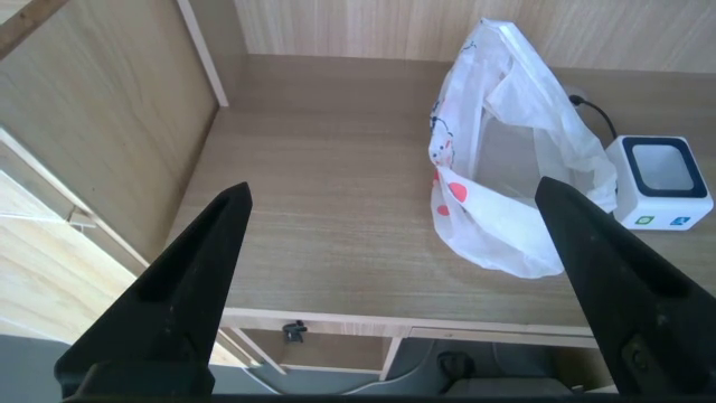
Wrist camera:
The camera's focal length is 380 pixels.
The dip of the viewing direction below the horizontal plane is 55°.
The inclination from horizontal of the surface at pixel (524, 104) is 74°.
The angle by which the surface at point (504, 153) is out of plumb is 89°.
